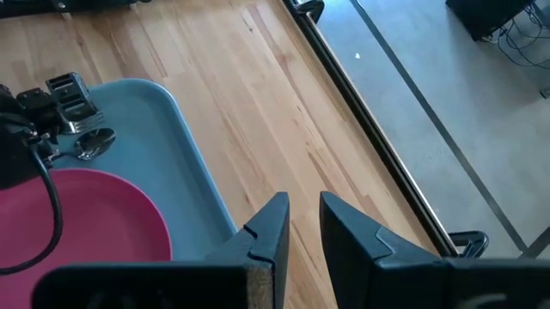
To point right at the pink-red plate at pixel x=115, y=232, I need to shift 0.236 meters left and 0.176 meters down.
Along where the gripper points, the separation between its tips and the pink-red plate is 0.220 meters.
